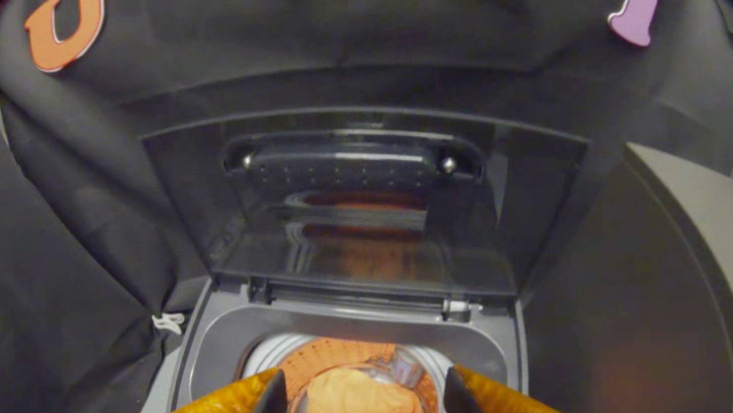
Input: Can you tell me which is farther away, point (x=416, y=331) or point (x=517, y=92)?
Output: point (x=517, y=92)
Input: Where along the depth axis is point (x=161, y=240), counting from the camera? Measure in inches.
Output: 31.0
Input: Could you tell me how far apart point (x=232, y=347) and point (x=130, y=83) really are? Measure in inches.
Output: 22.0
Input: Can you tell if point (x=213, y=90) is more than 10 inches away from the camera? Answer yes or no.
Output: Yes
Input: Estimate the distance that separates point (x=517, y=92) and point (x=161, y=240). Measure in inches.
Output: 37.9
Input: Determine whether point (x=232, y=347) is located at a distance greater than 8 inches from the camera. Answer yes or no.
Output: Yes
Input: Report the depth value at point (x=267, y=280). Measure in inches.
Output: 12.7
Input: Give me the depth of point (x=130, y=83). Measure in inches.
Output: 16.9
